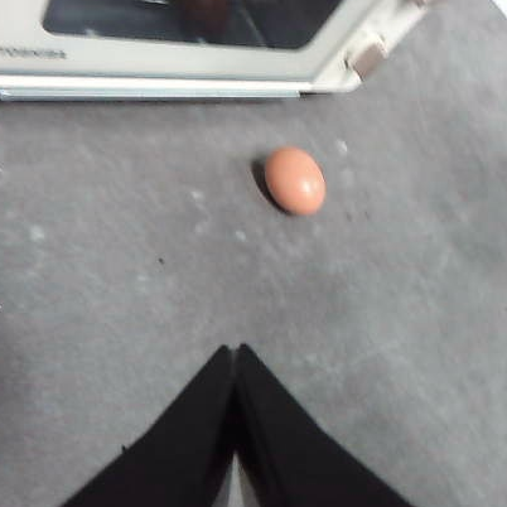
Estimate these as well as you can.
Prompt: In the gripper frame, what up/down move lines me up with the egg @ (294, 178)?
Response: Down 54mm

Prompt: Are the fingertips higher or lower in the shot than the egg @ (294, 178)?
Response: Lower

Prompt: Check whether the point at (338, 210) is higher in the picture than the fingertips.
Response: Yes

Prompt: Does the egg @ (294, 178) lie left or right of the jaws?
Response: Right

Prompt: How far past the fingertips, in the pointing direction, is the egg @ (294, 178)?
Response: 327mm

